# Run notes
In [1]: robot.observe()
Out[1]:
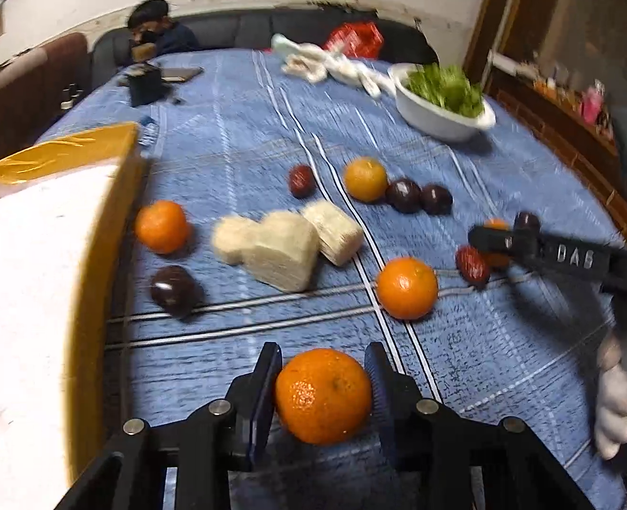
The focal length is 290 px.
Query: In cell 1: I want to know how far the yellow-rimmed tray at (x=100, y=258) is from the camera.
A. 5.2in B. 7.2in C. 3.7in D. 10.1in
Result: A
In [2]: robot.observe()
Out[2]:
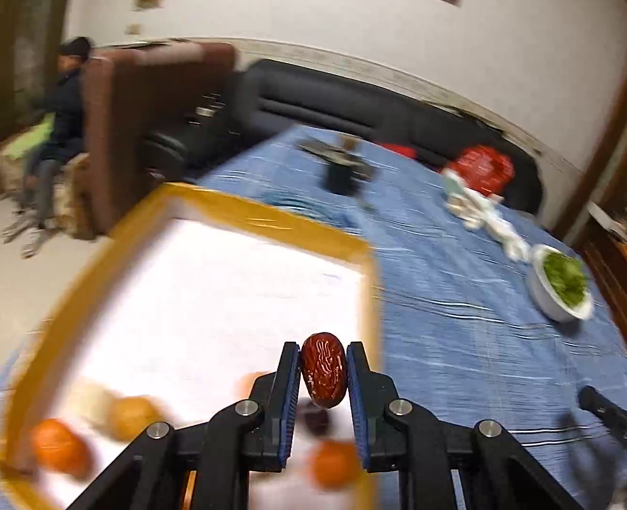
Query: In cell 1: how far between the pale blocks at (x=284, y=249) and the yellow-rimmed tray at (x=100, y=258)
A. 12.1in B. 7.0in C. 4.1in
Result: C
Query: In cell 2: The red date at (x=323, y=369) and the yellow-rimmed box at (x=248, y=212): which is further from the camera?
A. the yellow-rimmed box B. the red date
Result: A
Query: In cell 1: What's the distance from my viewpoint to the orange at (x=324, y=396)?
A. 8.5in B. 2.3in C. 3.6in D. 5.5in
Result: C
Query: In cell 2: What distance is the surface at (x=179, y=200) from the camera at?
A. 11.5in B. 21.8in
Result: A
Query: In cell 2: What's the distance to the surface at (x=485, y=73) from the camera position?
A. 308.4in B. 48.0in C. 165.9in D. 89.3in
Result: B
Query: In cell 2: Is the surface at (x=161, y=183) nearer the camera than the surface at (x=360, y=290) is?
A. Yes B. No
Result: B
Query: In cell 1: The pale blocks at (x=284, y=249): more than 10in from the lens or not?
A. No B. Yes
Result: A
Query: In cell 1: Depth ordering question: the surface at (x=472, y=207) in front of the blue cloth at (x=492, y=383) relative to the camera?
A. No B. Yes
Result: A
